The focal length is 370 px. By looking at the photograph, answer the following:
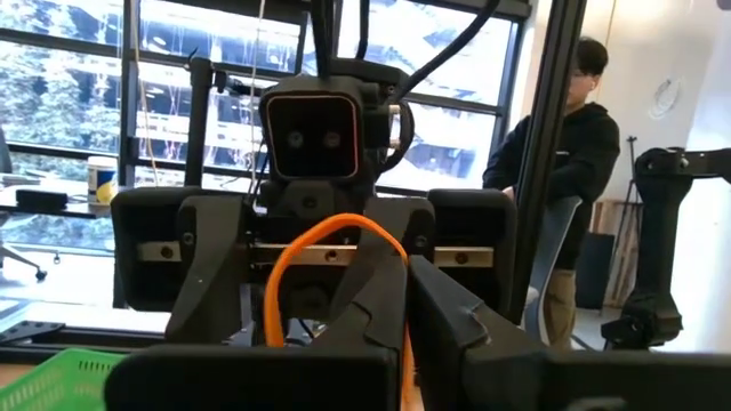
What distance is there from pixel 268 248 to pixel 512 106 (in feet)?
11.351

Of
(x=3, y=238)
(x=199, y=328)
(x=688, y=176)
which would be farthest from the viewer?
(x=3, y=238)

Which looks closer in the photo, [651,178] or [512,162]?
[651,178]

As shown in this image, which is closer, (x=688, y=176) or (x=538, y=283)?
(x=688, y=176)

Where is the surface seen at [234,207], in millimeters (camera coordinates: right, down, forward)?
(-59, -1, 161)

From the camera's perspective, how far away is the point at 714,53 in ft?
8.306

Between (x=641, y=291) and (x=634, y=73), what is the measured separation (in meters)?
2.837

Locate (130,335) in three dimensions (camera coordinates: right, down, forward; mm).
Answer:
(-376, 199, 578)

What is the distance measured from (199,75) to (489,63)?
2.874 metres

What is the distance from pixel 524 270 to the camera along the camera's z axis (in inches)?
21.76

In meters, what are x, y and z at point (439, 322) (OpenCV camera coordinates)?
(0.014, 0.022, 0.071)

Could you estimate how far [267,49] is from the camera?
3.016 m

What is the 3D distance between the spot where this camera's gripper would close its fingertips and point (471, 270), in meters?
0.076

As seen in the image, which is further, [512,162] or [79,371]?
[512,162]

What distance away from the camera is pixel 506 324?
6.6cm

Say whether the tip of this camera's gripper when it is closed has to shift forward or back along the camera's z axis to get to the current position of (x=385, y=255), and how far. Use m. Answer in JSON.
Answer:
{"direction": "forward", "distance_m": 0.025}

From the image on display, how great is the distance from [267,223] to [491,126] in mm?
3485

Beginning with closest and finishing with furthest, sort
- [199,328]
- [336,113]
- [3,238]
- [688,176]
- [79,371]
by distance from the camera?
[199,328] < [336,113] < [79,371] < [688,176] < [3,238]

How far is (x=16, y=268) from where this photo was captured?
8.624ft

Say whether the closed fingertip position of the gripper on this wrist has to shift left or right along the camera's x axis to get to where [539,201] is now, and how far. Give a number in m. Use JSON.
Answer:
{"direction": "right", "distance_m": 0.239}

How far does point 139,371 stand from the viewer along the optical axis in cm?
3.5

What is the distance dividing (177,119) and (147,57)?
1.675 feet

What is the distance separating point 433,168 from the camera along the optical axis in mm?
3403

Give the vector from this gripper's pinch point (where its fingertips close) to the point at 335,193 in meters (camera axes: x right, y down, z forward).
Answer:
(-0.027, -0.027, 0.078)

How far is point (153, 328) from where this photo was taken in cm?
61.0

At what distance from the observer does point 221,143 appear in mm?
3060

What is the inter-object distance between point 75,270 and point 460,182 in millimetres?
3211
